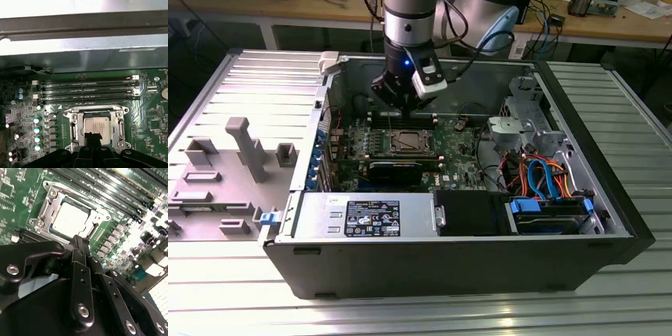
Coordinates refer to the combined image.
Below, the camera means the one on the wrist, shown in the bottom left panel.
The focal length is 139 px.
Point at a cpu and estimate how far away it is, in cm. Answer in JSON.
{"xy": [69, 220], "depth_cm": 19.3}
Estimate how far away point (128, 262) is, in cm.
23.9
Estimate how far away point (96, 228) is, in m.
0.199
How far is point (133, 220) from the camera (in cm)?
19.8
